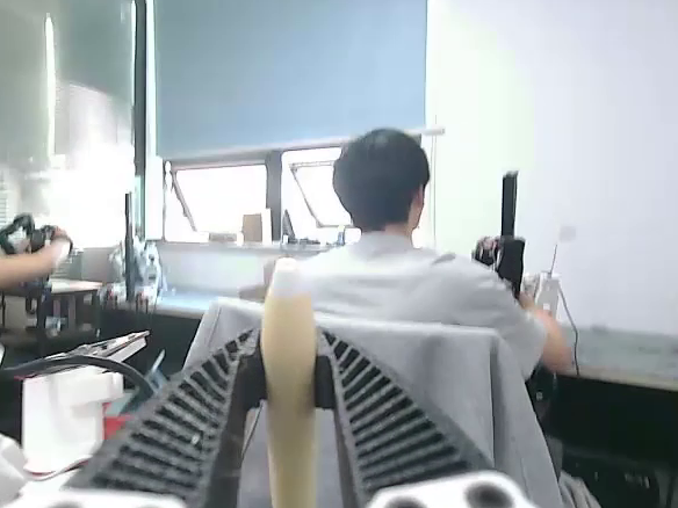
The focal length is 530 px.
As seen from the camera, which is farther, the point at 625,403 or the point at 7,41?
the point at 7,41

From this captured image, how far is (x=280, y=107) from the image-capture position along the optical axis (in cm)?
235.2

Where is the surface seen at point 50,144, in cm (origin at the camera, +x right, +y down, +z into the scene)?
(-137.6, -52.4, 248.2)

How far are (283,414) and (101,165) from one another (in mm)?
2864

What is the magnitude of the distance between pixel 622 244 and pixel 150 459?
1802mm

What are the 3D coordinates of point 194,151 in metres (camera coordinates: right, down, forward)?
(-0.725, -0.516, 2.621)

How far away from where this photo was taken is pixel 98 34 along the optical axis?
8.646ft

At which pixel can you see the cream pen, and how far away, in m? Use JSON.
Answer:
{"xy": [289, 325], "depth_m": 0.123}

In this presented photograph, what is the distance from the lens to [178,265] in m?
2.60

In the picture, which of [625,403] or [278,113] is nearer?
[625,403]

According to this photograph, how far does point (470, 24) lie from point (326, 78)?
624mm

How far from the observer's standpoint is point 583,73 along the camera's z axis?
1702 mm

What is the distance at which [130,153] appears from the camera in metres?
2.81

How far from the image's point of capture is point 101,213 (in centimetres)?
267.8

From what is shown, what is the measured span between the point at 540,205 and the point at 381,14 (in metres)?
0.99

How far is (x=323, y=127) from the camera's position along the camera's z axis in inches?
88.14

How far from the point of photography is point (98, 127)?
2.66m

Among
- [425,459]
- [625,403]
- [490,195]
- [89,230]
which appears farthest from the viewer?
[89,230]
